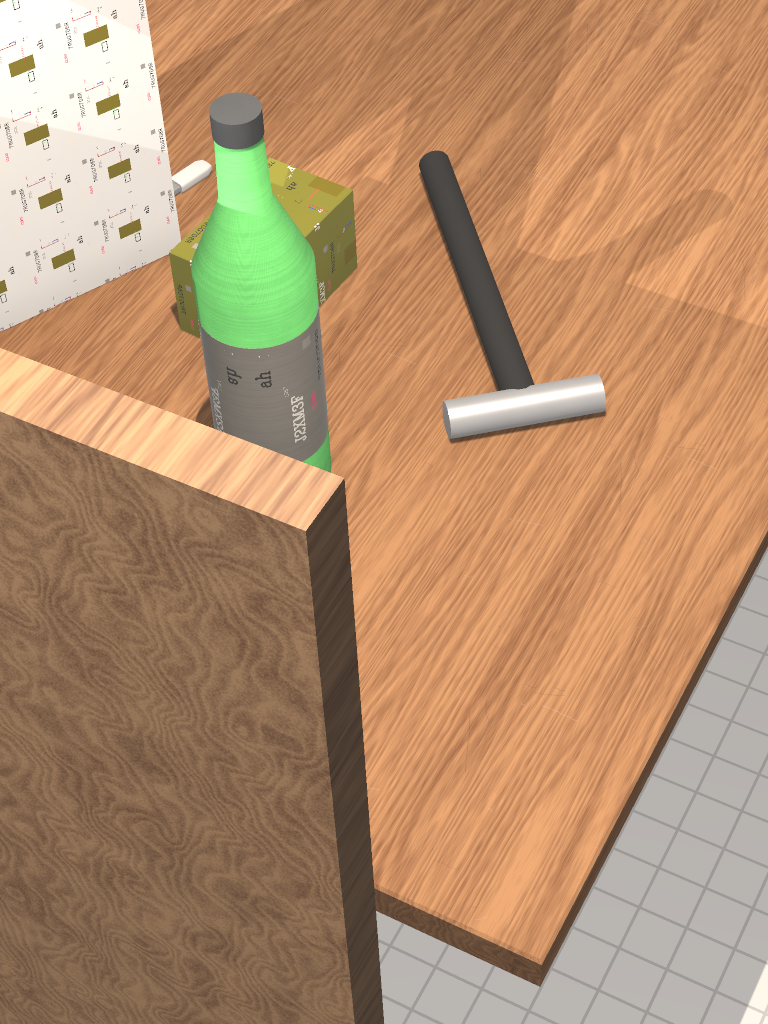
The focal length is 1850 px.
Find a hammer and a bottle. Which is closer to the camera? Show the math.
Hammer: at (496, 330), depth: about 132.0 cm
Bottle: at (258, 300), depth: about 110.7 cm
Depths: 110.7 < 132.0
Closer to the camera: bottle
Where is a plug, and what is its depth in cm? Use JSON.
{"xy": [190, 176], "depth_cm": 147.1}
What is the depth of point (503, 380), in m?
1.29
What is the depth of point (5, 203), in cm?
130.0
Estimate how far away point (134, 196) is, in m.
1.37
